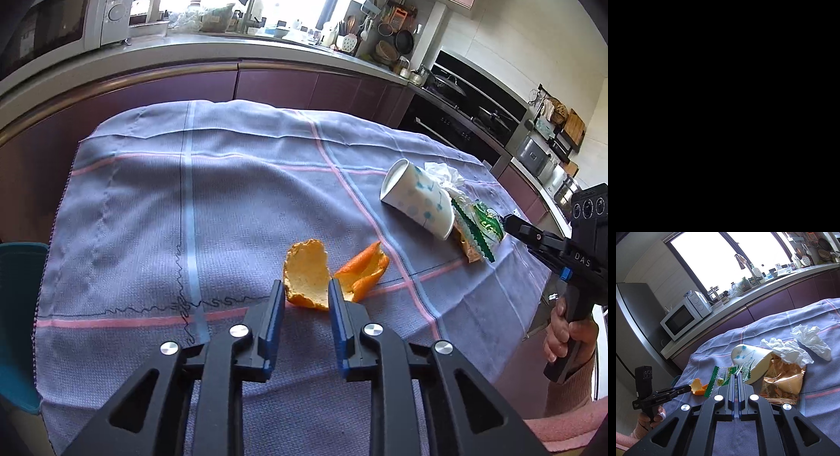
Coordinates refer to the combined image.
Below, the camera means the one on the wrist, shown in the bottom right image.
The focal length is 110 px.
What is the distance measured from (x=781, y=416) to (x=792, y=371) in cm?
10.9

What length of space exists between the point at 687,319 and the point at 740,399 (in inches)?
35.22

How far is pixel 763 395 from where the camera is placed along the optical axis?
14.3 cm

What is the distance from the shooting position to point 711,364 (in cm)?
33.4

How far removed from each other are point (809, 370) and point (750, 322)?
58.2 centimetres

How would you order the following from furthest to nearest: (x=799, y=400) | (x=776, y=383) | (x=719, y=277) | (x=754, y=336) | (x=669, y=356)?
(x=719, y=277)
(x=669, y=356)
(x=754, y=336)
(x=776, y=383)
(x=799, y=400)

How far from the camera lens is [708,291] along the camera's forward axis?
1037 millimetres

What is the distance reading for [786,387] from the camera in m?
0.127

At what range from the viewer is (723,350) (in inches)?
14.66

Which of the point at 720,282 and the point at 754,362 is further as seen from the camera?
the point at 720,282

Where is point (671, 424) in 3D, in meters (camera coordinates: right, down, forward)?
(-0.039, 0.053, 0.048)

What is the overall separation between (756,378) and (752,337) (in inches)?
6.83

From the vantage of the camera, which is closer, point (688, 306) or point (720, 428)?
point (720, 428)

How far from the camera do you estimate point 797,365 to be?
0.143m

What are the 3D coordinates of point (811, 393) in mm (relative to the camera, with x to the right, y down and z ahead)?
(119, 69, 103)

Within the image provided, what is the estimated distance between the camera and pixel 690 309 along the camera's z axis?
0.792 metres

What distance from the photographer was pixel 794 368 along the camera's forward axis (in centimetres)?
14.5
